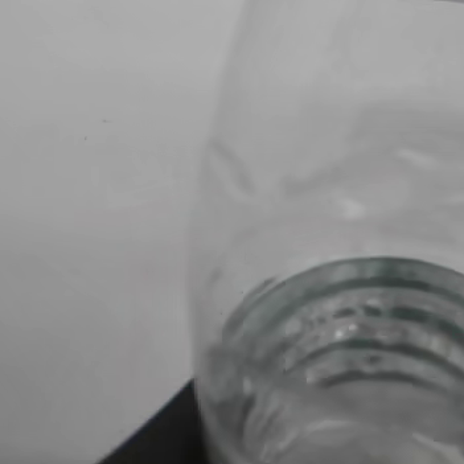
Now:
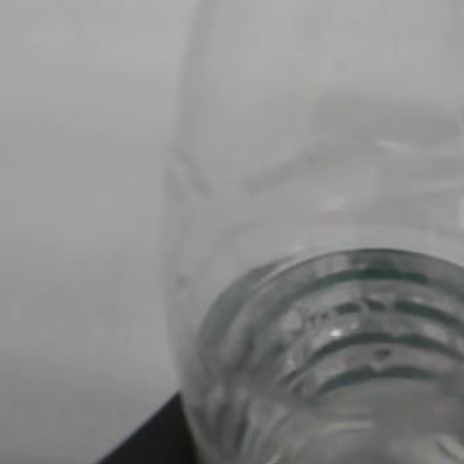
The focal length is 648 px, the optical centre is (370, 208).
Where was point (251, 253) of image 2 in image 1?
[268, 258]
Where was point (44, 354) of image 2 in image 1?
[59, 353]
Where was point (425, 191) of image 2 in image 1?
[443, 200]
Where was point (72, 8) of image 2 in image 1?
[99, 13]
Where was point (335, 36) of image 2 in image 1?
[357, 44]
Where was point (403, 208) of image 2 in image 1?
[422, 216]
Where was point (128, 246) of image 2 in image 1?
[146, 248]
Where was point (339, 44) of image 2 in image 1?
[360, 52]
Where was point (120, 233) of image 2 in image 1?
[139, 235]
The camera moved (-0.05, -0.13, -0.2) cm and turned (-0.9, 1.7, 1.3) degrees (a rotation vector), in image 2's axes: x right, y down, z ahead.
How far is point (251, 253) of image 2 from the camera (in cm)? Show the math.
Match in image 1: (268, 258)
Lens distortion: small
Corrected for the turn = (268, 258) rotated by (0.9, -1.7, -1.3) degrees = (249, 251)
Disparity in x = 249 - 251 = -2 px, too small to triangulate
Depth: about 26.6 cm
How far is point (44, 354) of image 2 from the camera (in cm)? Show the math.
Match in image 1: (59, 353)
Lens distortion: small
Corrected for the turn = (59, 353) rotated by (0.9, -1.7, -1.3) degrees = (39, 352)
Disparity in x = 39 - 44 = -5 px, too small to triangulate
Depth: about 20.4 cm
